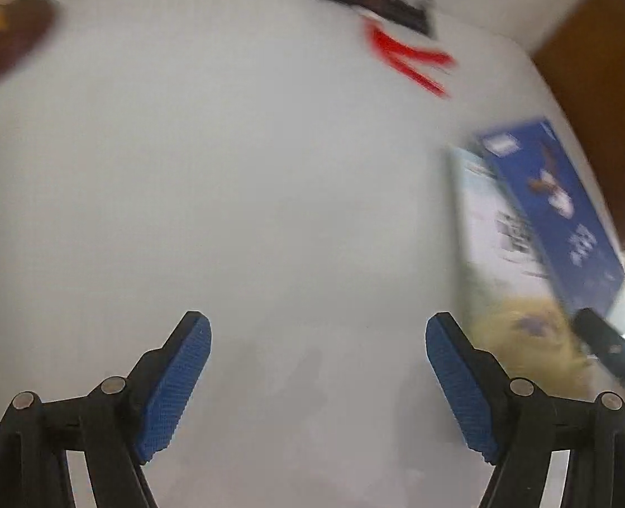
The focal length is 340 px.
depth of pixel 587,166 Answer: It's about 339 mm away.
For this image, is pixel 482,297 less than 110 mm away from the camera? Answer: No.
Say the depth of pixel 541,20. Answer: 362 mm from the camera.
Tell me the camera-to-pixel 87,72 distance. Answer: Its depth is about 200 mm.
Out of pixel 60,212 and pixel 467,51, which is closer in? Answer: Pixel 60,212 is in front.
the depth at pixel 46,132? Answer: Its depth is about 178 mm.
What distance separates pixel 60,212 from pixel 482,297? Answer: Best guess: 287 mm.
